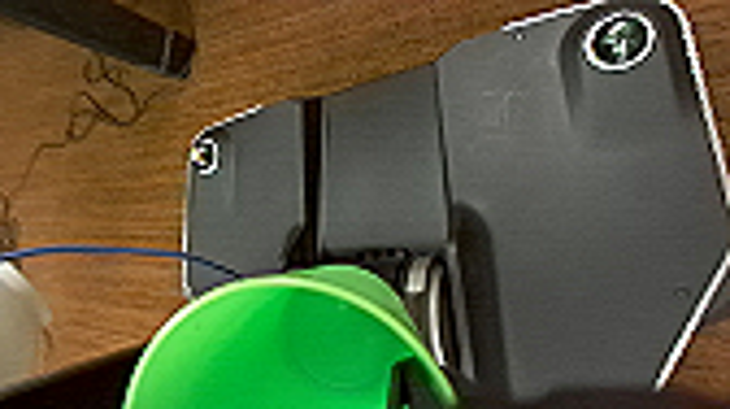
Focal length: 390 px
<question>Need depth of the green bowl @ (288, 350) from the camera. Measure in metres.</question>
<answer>About 0.174m</answer>
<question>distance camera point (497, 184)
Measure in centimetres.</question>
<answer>About 39.8cm</answer>
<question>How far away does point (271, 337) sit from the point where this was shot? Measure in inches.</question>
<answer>About 6.6in</answer>
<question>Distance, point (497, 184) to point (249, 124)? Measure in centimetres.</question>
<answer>About 37.5cm</answer>
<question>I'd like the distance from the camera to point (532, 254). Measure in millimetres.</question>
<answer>About 373mm</answer>
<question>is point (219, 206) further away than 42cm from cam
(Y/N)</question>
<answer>Y</answer>
